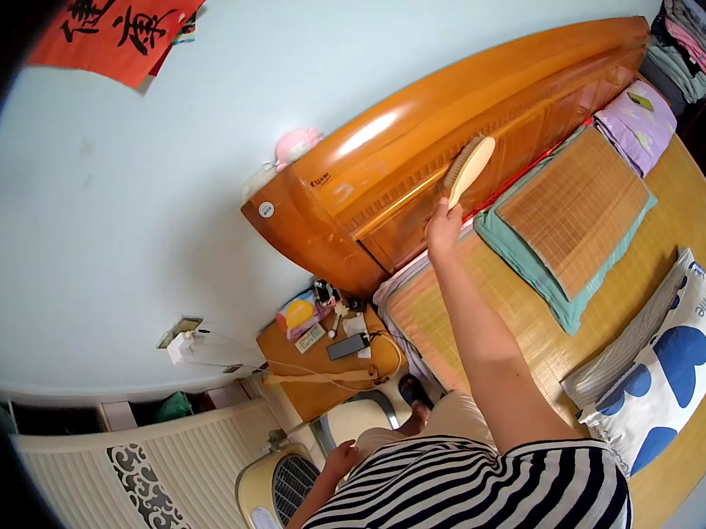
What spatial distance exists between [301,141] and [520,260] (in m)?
0.641

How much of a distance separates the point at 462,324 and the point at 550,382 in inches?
21.50

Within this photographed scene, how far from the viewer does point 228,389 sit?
1.252 meters

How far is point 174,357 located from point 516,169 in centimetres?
111.7

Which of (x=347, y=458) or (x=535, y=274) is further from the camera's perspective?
(x=535, y=274)

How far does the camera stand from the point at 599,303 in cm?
58.4

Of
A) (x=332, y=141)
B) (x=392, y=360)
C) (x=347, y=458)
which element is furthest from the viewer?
(x=392, y=360)

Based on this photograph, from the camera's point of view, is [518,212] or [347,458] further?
[518,212]

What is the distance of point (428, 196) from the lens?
0.559 metres

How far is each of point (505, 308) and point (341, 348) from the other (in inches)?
19.85

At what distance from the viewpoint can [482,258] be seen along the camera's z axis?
73.3 cm

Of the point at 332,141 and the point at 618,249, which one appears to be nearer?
the point at 332,141

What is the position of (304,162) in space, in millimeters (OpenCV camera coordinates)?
(-77, -154, 390)

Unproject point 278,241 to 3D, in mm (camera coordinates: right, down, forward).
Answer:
(-124, -38, 438)

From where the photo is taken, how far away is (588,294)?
0.580 m

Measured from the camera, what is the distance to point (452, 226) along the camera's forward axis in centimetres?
43.7

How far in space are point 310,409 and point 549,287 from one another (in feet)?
2.838

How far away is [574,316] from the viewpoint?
58.0cm

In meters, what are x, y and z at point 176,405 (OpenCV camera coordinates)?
(-0.775, 0.586, 0.859)

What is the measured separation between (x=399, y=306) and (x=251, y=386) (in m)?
1.061

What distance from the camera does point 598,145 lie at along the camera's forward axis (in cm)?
58.5

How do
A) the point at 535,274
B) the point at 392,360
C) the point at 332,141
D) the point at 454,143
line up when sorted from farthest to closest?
the point at 392,360
the point at 535,274
the point at 454,143
the point at 332,141

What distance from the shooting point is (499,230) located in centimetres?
67.7
